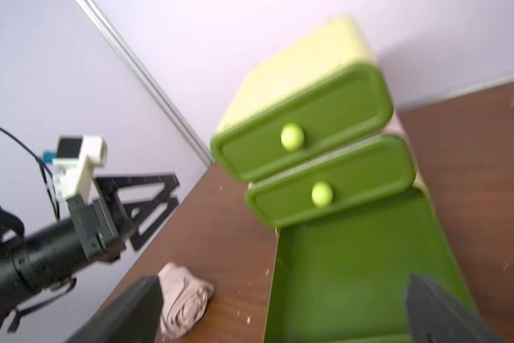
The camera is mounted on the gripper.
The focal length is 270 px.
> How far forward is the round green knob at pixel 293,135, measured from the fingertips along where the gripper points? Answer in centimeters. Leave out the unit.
17.9
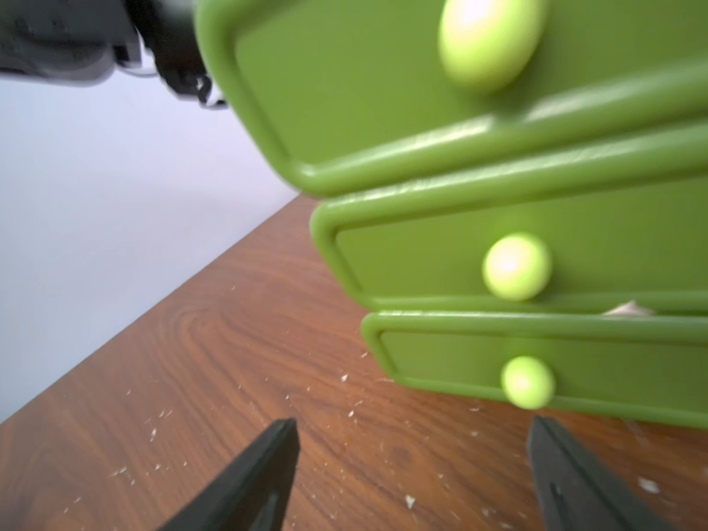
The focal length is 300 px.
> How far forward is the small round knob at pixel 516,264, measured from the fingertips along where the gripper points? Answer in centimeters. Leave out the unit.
3.0
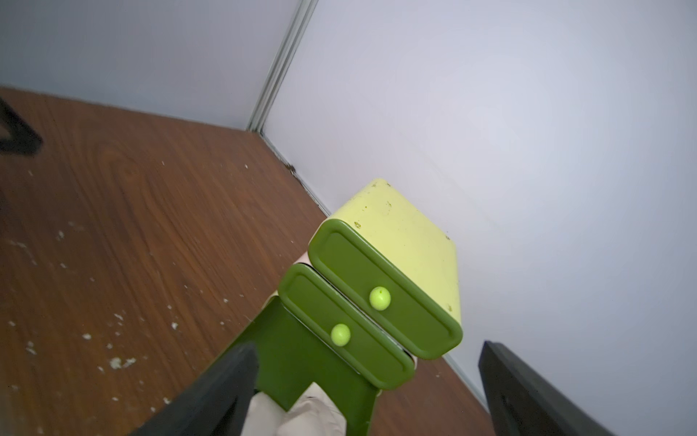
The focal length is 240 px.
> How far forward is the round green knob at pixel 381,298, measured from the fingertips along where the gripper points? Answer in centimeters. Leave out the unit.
14.0
